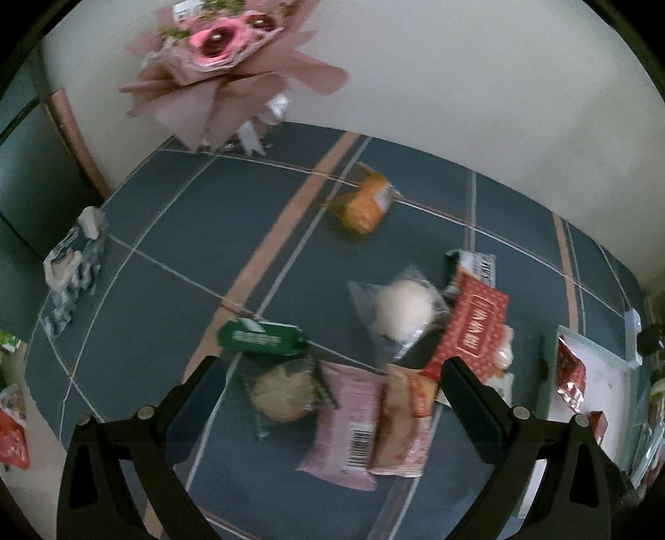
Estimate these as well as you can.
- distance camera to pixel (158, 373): 8.5 inches
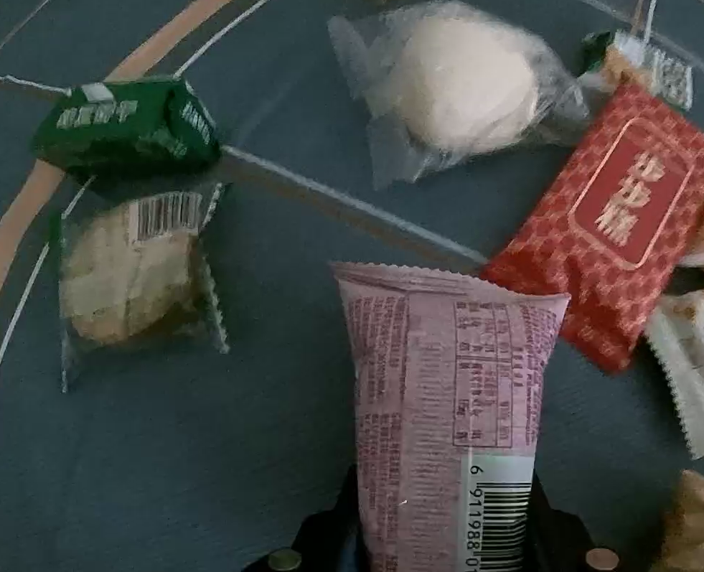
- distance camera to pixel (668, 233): 5.1 inches
